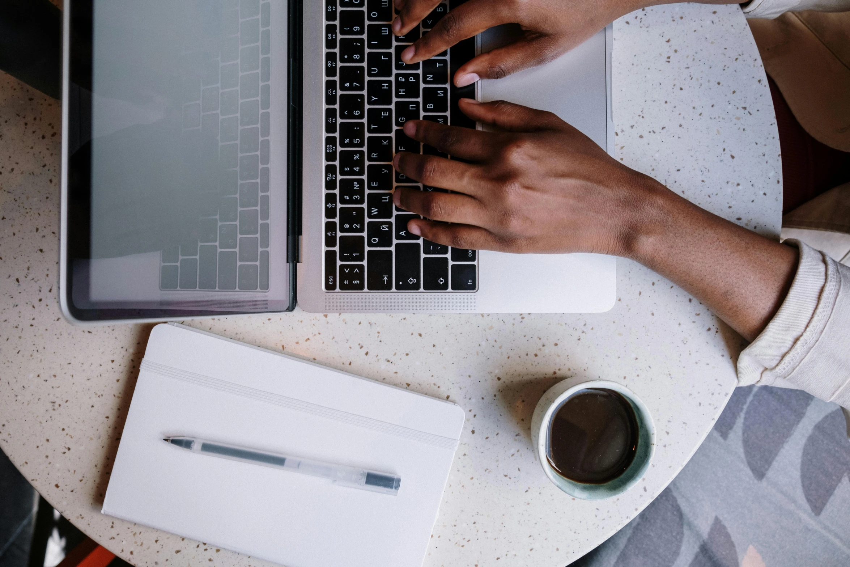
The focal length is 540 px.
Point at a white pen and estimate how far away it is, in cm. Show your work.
Location: (293, 464)
Opposite edges: (164, 439), (400, 485)
Apparent span = √((400 − 164)² + (485 − 439)²) = 240 px
Physical span ≈ 16.0 cm
Distance = focal length × physical span ÷ apparent span = 540 × 16.0 ÷ 240 = 36.0 cm
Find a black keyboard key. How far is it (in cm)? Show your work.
Location: (462, 92)
Opposite edges: (460, 126), (462, 40)
Apparent span = √((462 − 460)² + (126 − 40)²) = 86 px
Physical span ≈ 5.7 cm
Distance = focal length × physical span ÷ apparent span = 540 × 5.7 ÷ 86 = 35.8 cm
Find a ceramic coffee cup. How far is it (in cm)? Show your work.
Location: (543, 439)
Opposite edges: (537, 405), (645, 471)
Apparent span = √((645 − 537)² + (471 − 405)²) = 127 px
Physical span ≈ 7.8 cm
Distance = focal length × physical span ÷ apparent span = 540 × 7.8 ÷ 127 = 33.2 cm
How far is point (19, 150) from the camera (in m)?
0.391
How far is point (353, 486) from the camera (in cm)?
36.2
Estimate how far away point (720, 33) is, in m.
0.380
